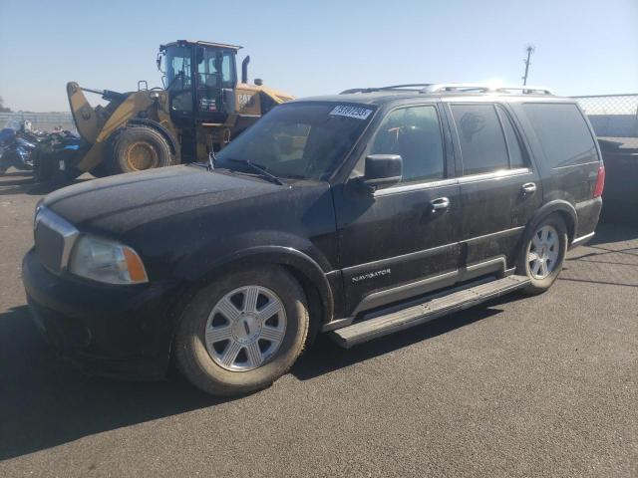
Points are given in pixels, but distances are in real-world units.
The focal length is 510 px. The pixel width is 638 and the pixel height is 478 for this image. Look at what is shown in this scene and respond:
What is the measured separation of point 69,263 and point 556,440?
2806mm

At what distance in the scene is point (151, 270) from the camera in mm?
2689

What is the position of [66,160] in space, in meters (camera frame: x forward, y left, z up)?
(11.77, 5.82, 1.80)

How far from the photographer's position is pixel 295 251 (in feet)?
10.1

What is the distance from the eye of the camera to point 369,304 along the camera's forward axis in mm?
3508

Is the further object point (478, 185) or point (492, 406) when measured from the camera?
point (478, 185)

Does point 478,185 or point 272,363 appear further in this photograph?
point 478,185

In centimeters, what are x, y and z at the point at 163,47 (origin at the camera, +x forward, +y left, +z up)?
(1227, 373, 461)

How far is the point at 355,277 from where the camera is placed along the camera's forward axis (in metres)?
3.38

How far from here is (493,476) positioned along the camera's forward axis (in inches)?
95.3

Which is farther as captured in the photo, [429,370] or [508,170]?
[508,170]

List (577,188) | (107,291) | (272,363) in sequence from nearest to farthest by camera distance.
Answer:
(107,291), (272,363), (577,188)

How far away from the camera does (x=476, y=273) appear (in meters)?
4.16

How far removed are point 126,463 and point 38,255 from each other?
5.05ft

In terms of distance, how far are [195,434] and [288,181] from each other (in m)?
1.64

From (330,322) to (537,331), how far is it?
183 cm

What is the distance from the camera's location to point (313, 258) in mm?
3164

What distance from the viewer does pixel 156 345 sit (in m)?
2.73

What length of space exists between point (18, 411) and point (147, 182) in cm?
158

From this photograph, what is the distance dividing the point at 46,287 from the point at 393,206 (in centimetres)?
219

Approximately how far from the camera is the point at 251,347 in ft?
10.2

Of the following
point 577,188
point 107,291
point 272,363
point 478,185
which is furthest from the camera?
point 577,188

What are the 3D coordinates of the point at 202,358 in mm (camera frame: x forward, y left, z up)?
(2908, 661, -684)
